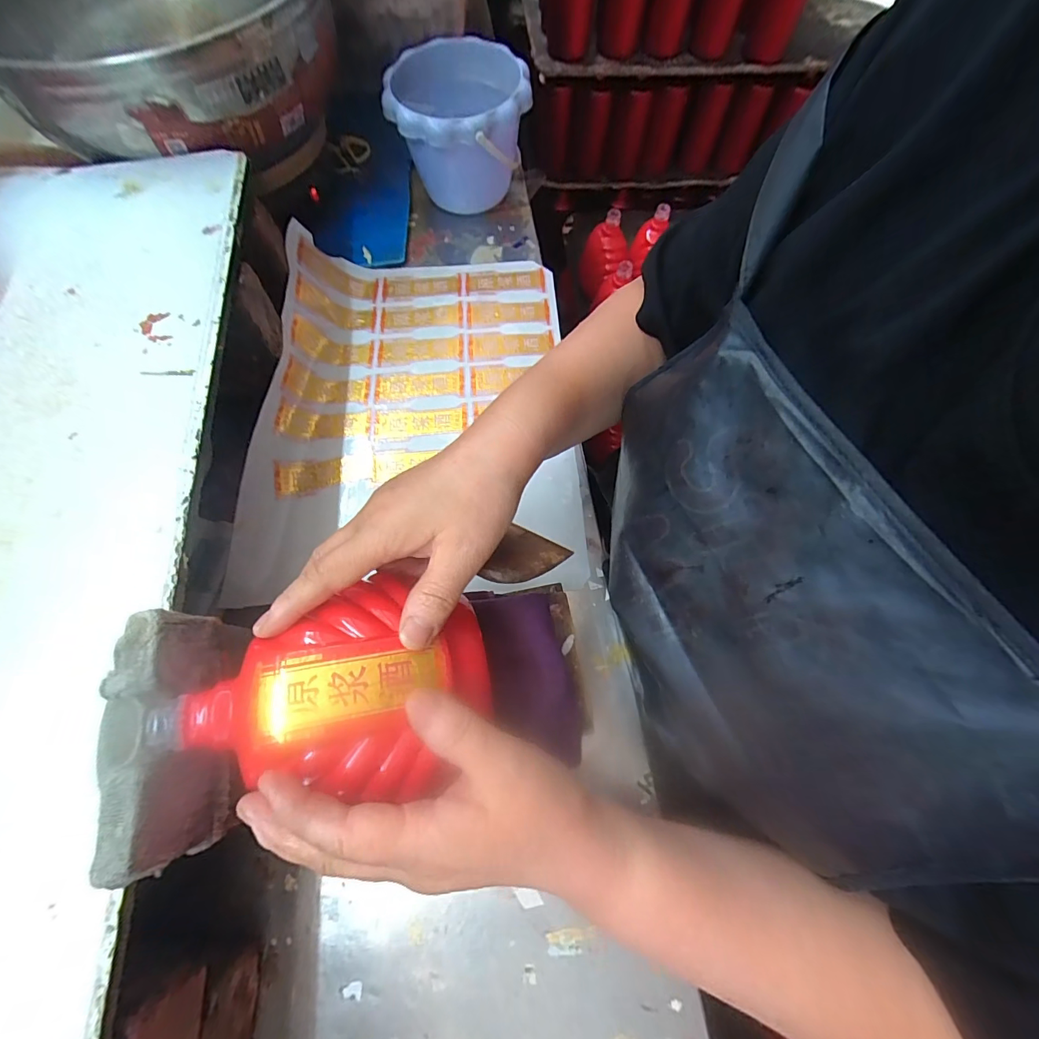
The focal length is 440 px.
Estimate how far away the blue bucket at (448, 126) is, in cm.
52.2
